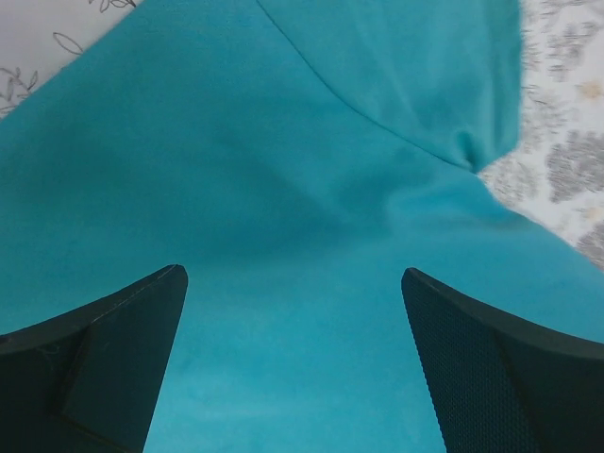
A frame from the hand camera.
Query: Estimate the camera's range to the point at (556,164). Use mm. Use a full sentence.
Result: The distance between the lens and the point at (556,164) is 254 millimeters.
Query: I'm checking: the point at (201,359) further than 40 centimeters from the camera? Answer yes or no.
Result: No.
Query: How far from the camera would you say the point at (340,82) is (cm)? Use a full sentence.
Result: The point at (340,82) lies at roughly 18.3 centimeters from the camera.
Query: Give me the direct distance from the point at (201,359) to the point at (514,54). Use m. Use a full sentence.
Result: Between the point at (201,359) and the point at (514,54), the distance is 0.252 meters.
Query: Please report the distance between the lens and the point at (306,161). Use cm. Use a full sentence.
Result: The camera sees the point at (306,161) at a depth of 19.1 centimeters.
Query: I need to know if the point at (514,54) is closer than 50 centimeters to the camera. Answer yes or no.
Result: Yes.
